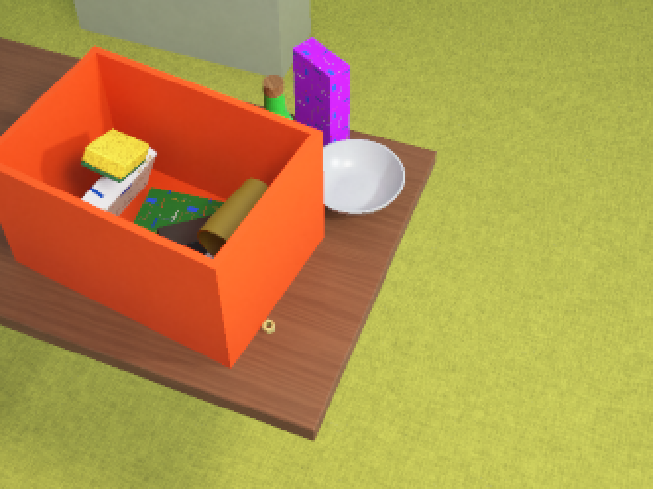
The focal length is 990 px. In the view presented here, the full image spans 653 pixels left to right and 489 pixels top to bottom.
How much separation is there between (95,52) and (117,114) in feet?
0.398

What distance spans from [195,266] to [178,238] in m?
0.221

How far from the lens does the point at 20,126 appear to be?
1320mm

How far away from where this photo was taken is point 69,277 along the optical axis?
1396 mm

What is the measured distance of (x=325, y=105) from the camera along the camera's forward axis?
1.492m

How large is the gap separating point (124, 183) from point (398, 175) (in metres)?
0.411

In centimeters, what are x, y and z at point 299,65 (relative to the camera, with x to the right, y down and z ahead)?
(-4.0, -27.0, 148.7)

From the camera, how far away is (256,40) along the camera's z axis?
2.904 m

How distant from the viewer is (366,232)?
4.864 ft

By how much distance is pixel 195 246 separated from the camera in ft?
4.582

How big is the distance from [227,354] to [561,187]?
5.330ft

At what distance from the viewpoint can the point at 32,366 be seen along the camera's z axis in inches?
93.36

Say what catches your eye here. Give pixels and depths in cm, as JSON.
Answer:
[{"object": "sponge", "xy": [115, 156], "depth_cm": 136.1}, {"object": "bowl", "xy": [360, 177], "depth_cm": 154.5}, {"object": "box", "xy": [321, 91], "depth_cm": 147.8}]

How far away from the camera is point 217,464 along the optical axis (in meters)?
2.217

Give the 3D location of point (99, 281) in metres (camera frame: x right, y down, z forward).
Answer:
(-0.312, 0.052, 1.354)
